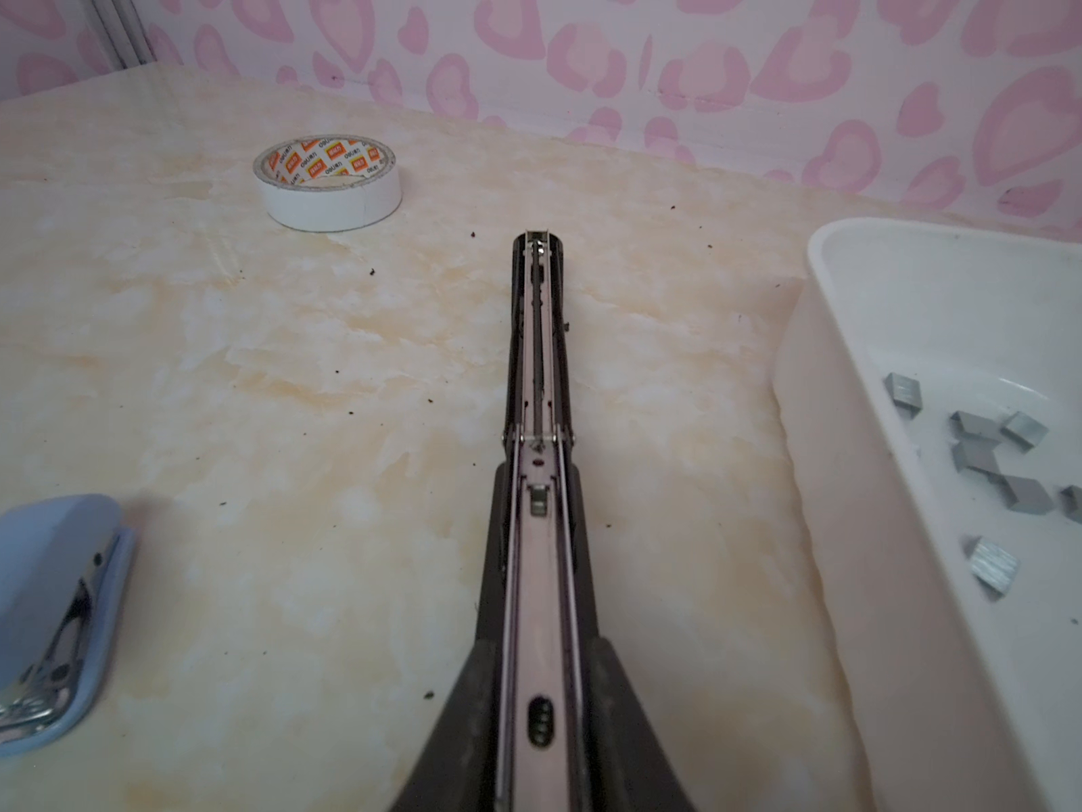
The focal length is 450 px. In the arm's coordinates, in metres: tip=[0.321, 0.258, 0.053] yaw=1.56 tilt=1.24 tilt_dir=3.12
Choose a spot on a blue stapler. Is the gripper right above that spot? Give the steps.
Blue stapler: at (3, 635)
Spot straight below the gripper: (532, 666)
Gap right in the image ≈ -0.123 m
Gap up in the image ≈ 0.010 m
Image right, in the arm's axes = (cos(yaw), sin(yaw)) = (cos(1.56), sin(1.56)) = (0.011, 1.000)
Image up, in the arm's axes = (-sin(yaw), cos(yaw)) = (-1.000, 0.011)
Move = gap right × image right + gap up × image up = -0.123 × (0.011, 1.000) + 0.010 × (-1.000, 0.011) = (-0.011, -0.123) m
Target = tip + move = (0.321, 0.258) + (-0.011, -0.123) = (0.310, 0.135) m
Length of the move = √((-0.011)² + (-0.123)²) = 0.123 m
Lined up (within 0.02 m)? 0.123 ≥ 0.02, so no
